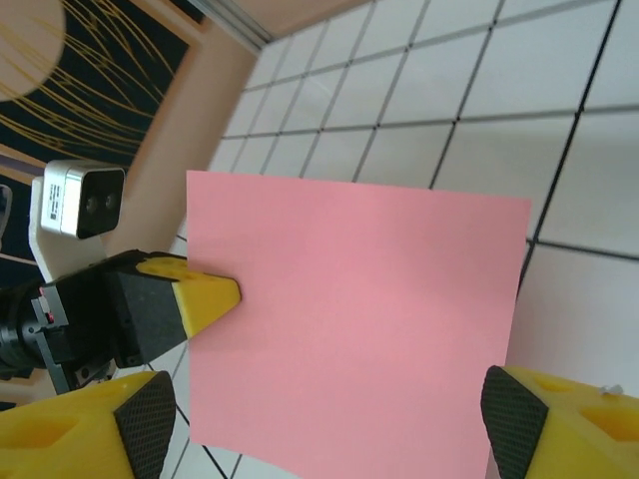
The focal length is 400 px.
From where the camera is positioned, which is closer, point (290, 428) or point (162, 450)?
point (162, 450)

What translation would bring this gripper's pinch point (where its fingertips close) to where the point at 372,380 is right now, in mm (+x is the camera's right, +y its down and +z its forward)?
(28, 42, 127)

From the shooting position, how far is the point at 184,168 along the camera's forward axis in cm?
75.4

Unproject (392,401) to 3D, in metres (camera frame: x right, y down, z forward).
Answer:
(0.040, 0.087, 0.216)

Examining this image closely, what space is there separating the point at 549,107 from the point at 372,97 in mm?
206

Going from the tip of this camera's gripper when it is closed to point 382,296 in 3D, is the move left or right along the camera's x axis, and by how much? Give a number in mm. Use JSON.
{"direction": "right", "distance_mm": 32}

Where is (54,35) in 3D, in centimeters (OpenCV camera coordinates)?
(-41.3, -32.5, 60.9)

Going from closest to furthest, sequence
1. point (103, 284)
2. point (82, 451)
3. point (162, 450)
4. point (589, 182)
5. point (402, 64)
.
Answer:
point (82, 451) < point (162, 450) < point (103, 284) < point (589, 182) < point (402, 64)

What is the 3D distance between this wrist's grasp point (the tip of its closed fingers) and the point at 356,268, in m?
0.126

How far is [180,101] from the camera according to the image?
0.733 m

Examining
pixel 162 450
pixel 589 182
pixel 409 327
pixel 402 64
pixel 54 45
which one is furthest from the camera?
pixel 54 45

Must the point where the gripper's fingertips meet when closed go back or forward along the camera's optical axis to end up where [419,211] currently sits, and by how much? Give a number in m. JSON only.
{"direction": "forward", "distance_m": 0.106}

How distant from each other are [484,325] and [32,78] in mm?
726

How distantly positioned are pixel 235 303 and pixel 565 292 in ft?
0.669

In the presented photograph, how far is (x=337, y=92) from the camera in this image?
510 millimetres

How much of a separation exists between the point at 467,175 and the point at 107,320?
0.931ft

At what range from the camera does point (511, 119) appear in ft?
1.026

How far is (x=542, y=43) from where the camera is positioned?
318 mm

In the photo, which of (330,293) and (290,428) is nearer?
(330,293)

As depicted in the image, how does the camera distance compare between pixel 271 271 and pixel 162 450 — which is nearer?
pixel 162 450

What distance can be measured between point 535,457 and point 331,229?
0.517ft

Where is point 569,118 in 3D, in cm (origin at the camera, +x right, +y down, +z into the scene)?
(17.9, -9.0, 28.0)

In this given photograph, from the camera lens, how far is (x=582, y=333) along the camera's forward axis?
228 mm

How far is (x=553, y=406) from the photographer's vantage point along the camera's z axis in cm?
6.8

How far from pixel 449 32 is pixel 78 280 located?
1.318 feet

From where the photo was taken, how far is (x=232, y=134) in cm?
71.3

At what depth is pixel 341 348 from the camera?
225 mm
